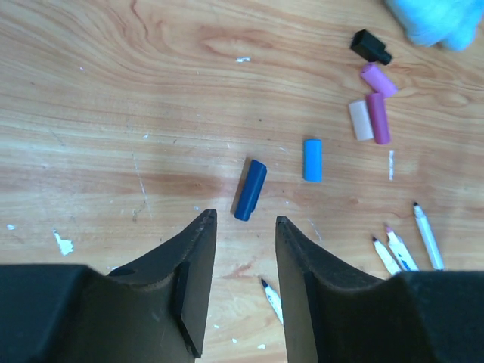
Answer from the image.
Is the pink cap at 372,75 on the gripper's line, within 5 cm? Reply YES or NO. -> NO.
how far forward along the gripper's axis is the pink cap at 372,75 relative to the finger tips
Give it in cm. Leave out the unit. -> 12.6
